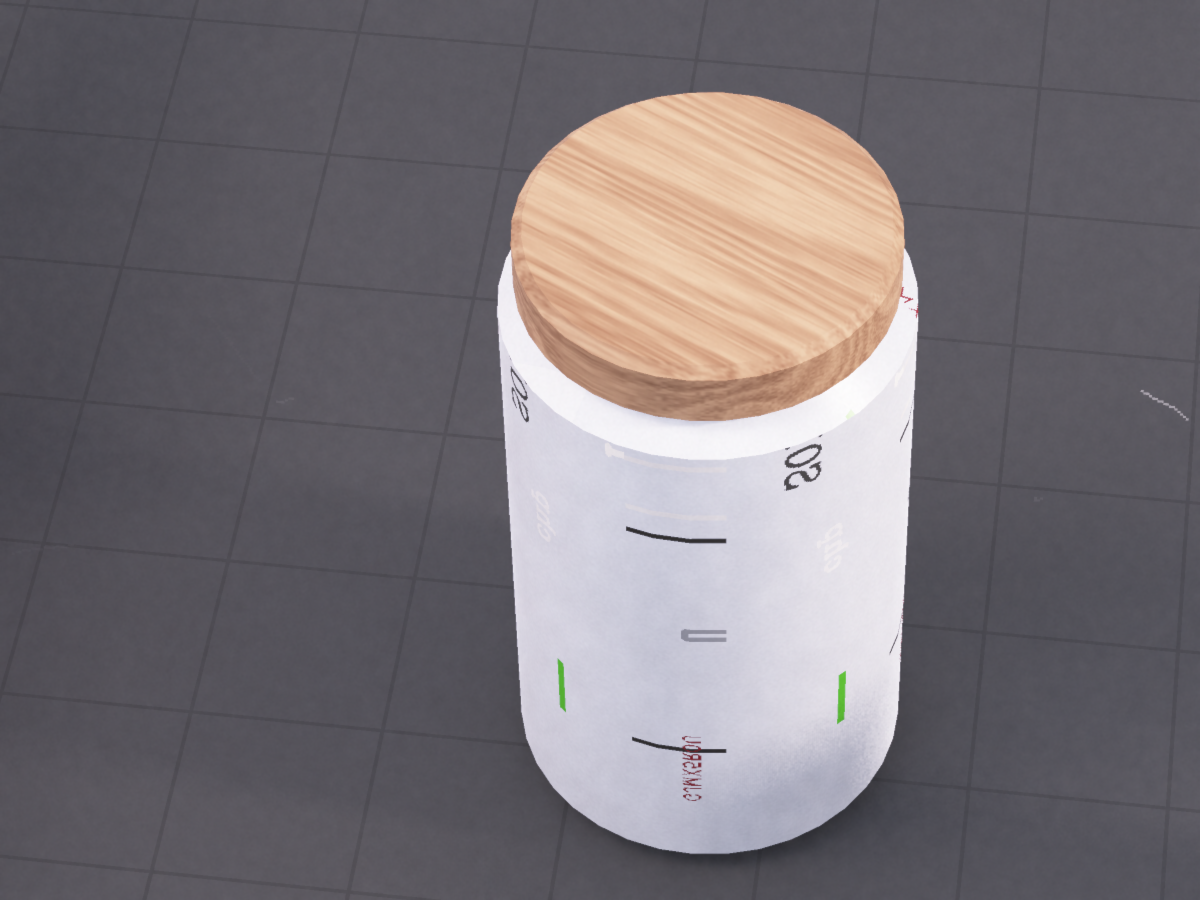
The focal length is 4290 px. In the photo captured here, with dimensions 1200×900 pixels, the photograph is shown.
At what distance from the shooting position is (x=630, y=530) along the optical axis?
0.793 meters

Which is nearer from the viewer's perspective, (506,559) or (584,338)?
(584,338)

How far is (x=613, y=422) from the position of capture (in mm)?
776

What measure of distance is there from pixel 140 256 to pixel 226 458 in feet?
0.214

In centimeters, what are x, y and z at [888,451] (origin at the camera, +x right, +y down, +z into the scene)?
(5.4, 0.0, 80.1)

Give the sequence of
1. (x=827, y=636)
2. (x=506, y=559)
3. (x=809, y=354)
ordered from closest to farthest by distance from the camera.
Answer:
(x=809, y=354) → (x=827, y=636) → (x=506, y=559)

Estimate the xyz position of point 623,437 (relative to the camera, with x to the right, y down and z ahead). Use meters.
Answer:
(0.004, -0.002, 0.775)

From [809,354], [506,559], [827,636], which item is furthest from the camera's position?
[506,559]

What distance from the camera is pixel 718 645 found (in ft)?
2.675

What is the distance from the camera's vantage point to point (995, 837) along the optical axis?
2.876ft

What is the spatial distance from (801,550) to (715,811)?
80 mm

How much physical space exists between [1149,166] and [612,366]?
0.269 metres

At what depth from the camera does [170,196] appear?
0.998 meters

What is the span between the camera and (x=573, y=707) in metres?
0.849

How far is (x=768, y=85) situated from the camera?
1.017 m

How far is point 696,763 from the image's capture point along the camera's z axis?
33.25 inches

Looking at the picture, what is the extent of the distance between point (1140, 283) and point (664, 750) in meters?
0.196

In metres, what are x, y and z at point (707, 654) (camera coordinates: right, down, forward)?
(0.020, 0.039, 0.817)

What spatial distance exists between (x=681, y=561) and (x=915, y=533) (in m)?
0.142

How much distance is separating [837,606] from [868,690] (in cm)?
3.8

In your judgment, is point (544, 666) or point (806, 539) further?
point (544, 666)

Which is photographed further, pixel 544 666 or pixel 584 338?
pixel 544 666

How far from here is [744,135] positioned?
2.616ft
